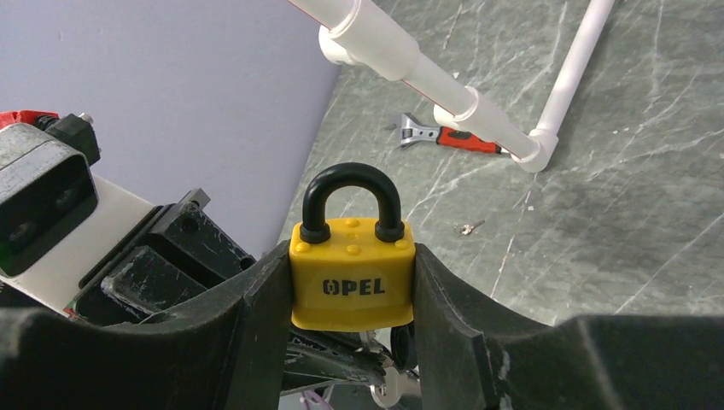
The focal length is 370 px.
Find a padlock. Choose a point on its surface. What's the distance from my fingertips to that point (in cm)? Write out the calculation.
Where the fingertips would meet: pixel (354, 250), depth: about 14.9 cm
Padlock: pixel (350, 252), depth: about 12.6 cm
Forward = object depth - fingertip depth = 12.6 - 14.9 = -2.3 cm
Right of the fingertips: about 0.0 cm
Down from the fingertips: about -0.2 cm
Total distance = sqrt(forward^2 + right^2 + down^2) = sqrt((-2.3)^2 + 0.0^2 + (-0.2)^2) = 2.3 cm
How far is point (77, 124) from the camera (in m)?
0.145
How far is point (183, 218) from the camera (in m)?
0.168
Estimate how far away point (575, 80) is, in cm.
43.5
